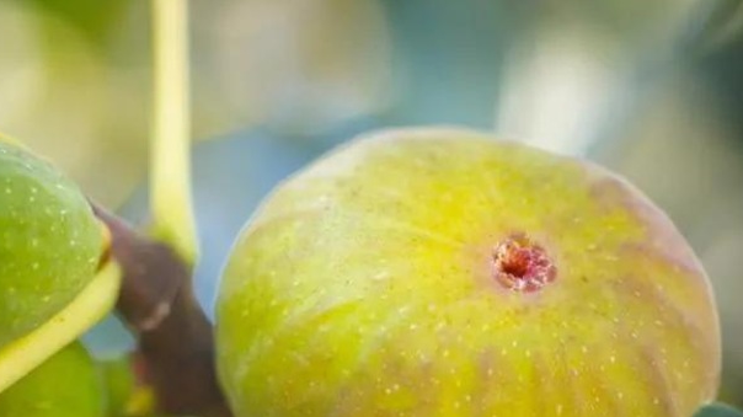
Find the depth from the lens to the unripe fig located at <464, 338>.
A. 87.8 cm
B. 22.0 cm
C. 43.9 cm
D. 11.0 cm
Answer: B
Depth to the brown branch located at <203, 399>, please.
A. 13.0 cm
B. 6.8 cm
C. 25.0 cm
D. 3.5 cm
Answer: C
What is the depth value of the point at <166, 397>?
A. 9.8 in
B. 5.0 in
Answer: A
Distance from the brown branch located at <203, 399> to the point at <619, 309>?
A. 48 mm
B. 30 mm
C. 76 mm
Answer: A
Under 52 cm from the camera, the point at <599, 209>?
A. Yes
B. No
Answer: A
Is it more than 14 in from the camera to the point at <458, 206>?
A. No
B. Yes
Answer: A
